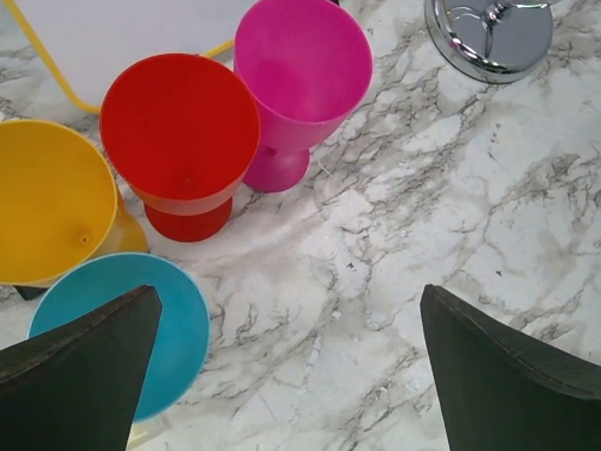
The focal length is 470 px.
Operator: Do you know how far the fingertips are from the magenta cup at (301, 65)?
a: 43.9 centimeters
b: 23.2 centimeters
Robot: b
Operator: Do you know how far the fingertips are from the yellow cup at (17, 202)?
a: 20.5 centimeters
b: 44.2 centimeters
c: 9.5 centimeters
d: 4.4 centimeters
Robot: a
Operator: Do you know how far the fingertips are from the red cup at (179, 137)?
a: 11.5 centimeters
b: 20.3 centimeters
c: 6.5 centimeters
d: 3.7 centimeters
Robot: b
